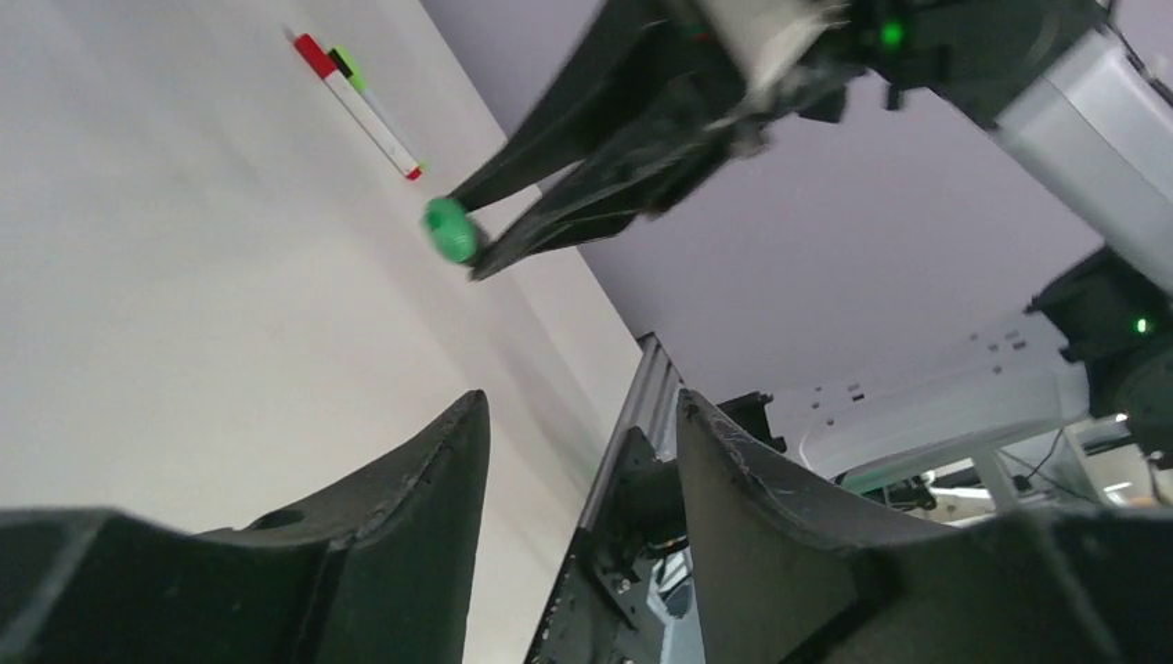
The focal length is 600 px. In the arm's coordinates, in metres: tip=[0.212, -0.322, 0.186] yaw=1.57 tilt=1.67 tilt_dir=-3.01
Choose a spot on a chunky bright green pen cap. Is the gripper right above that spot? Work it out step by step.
Chunky bright green pen cap: pixel (450, 227)
Where the gripper would land: (192, 600)
Offset right in the picture ~ -0.026 m (as if seen from straight overhead; perspective puts the point's pixel right of the landing spot)
Offset up in the picture ~ 0.094 m
Picture right, in the arm's axes = (cos(yaw), sin(yaw)) = (cos(1.57), sin(1.57)) = (0.001, 1.000)
Picture up, in the arm's axes = (-sin(yaw), cos(yaw)) = (-1.000, 0.001)
Move = offset right * picture right + offset up * picture up = -0.026 * (0.001, 1.000) + 0.094 * (-1.000, 0.001) = (-0.094, -0.026) m
Target = tip + move = (0.212, -0.322) + (-0.094, -0.026) = (0.118, -0.348) m
Length of the move = sqrt((-0.094)**2 + (-0.026)**2) = 0.098 m
Lined up (within 0.02 m)? 0.098 >= 0.02, so no
